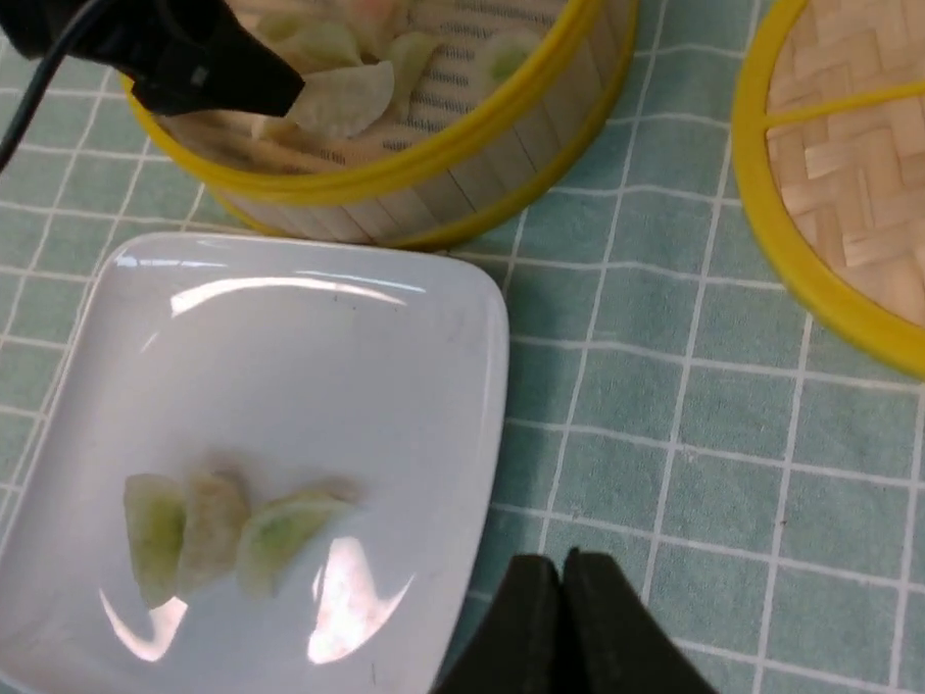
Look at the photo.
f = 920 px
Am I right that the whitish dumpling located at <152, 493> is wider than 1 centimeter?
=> Yep.
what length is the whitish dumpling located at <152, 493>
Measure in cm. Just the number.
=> 6.1
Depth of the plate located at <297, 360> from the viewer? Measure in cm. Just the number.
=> 46.3
